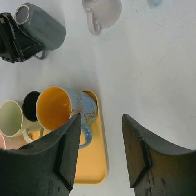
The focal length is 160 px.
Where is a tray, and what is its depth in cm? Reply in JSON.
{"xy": [99, 118], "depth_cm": 37.1}
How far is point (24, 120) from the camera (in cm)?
35.6
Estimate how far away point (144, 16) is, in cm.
36.2
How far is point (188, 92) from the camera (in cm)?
31.4
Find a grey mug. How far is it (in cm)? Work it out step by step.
Position in the image: (41, 26)
Edge pixels: (31, 37), (48, 14)
Span in pixels = √((48 - 31)² + (37 - 14)²) = 29 px
Real span ≈ 7.2 cm
Depth = focal length × real span / span in pixels = 160 × 7.2 / 29 = 39.7 cm
